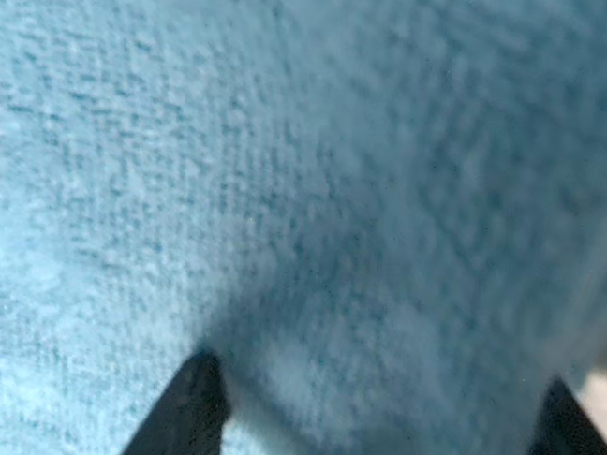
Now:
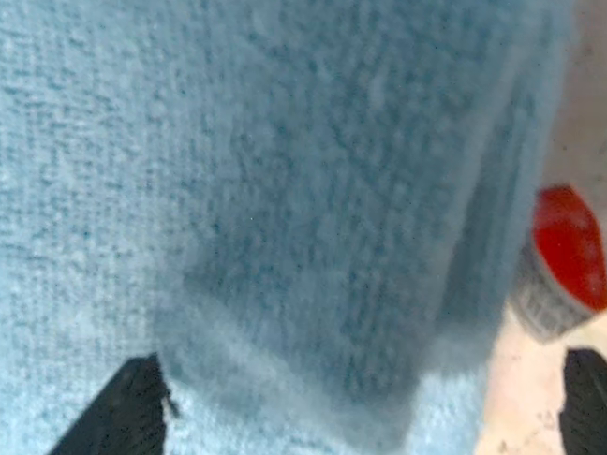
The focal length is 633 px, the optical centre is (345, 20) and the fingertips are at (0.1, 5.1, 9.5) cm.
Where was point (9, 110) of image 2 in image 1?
[77, 116]
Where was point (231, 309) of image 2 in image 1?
[310, 345]
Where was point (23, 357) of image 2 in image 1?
[112, 352]
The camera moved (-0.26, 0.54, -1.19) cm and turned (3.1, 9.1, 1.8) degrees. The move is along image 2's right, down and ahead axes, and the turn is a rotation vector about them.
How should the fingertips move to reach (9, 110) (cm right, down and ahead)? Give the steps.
In image 1: (77, 116)
Lens distortion: small
Corrected for the turn = (77, 116) rotated by (-3.1, -9.1, -1.8) degrees = (-51, 172)
Shift in y = 172 − 110 = 62 px
Pixels from centre = 172 − 20 = 152 px
Depth = (focal length × move down − pixels from centre × move ahead) / shift = (633 × 0.54 − 152 × (-1.19)) / 62 = (341.82 − (-180.88)) / 62 = 522.7 / 62 = 8.4 cm
Right of the camera = (x − centre x) × depth / focal length = (9 − 345) × 8.4 / 633 = -4.5 cm
Down from the camera = (y − centre y) × depth / focal length = (110 − 20) × 8.4 / 633 = 1.2 cm
Offset = (right, down, depth) − fingertips = (-4.5, 1.2, 8.4) − (0.1, 5.1, 9.5) = (-4.6, -3.9, -1.1) cm
Between the fingers? no
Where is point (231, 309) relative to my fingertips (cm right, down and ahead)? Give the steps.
In image 1: (310, 345)
Lens distortion: small
Corrected for the turn = (310, 345) rotated by (-3.1, -9.1, -1.8) degrees = (216, 400)
Shift in y = 400 − 309 = 91 px
Pixels from centre = 400 − 20 = 380 px
Depth = (focal length × move down − pixels from centre × move ahead) / shift = (633 × 0.54 − 380 × (-1.19)) / 91 = (341.82 − (-452.2)) / 91 = 794.02 / 91 = 8.7 cm
Right of the camera ≈ -1.6 cm
Down from the camera ≈ 3.7 cm
Offset = (right, down, depth) − fingertips = (-1.6, 3.7, 8.7) − (0.1, 5.1, 9.5) = (-1.7, -1.4, -0.8) cm
Between the fingers? maybe
